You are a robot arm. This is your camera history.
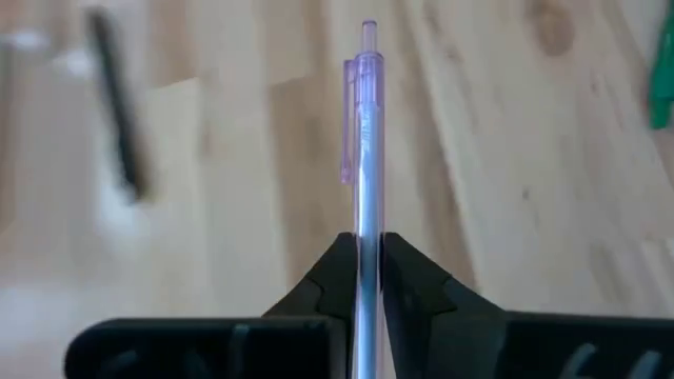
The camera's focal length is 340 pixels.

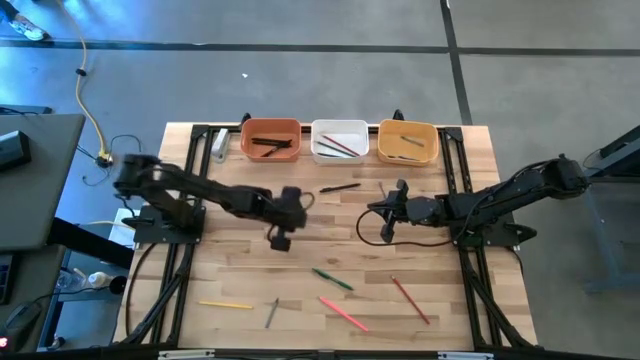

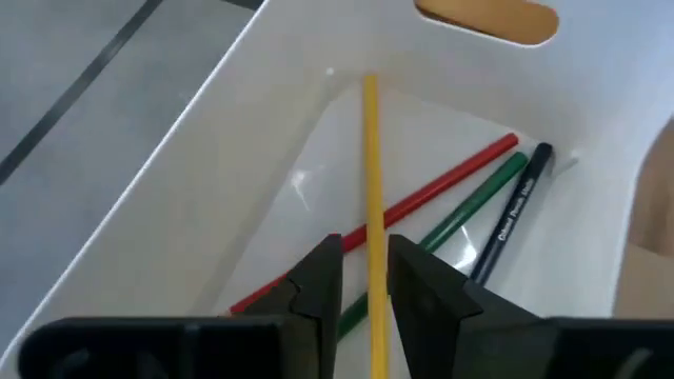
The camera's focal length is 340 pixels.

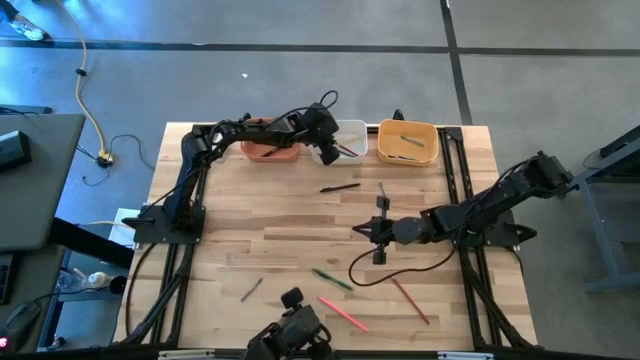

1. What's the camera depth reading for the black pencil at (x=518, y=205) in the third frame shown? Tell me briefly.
Somewhere near 15.9cm.
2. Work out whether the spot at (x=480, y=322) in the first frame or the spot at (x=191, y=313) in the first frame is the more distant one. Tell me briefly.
the spot at (x=191, y=313) in the first frame
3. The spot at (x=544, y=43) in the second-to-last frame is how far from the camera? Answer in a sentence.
It's 13.6cm away.
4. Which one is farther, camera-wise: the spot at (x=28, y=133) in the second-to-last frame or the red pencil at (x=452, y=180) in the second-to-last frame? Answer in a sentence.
The spot at (x=28, y=133) in the second-to-last frame is deeper.
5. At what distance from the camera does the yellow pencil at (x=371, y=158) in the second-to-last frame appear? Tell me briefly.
About 17.4cm from the camera.
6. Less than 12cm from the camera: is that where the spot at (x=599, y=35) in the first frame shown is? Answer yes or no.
no
